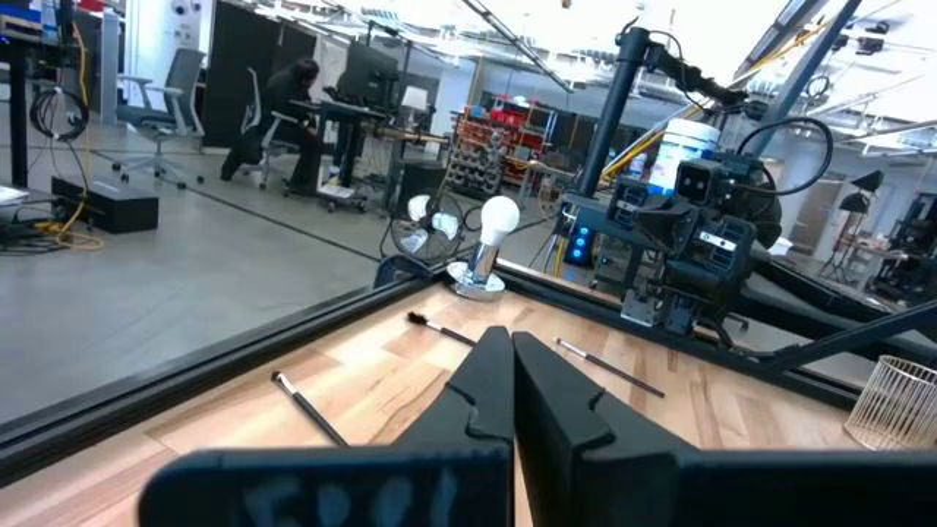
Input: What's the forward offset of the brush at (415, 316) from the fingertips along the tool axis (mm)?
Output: Something like 314 mm.
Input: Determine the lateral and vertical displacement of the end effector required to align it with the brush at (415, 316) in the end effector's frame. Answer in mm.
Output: Move 66 mm to the left and 144 mm down.
